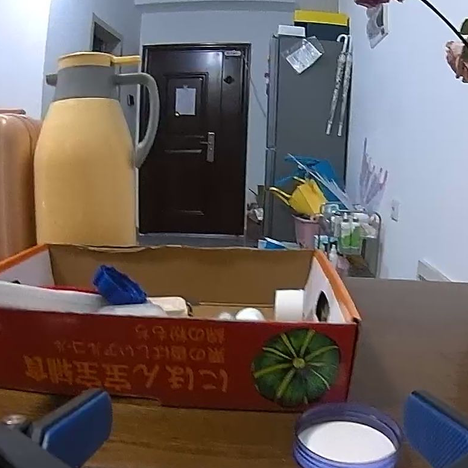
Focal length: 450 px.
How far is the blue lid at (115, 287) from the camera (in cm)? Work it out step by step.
Real size ≈ 4.7 cm
Edge pixels: (96, 273), (137, 304)
Apparent size = √((137 - 96)² + (304 - 273)²) = 51 px
Depth = focal length · real size / apparent size = 450 · 4.7 / 51 = 41.5 cm
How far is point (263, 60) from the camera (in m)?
4.333
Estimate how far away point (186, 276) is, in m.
0.511
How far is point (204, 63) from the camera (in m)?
4.363
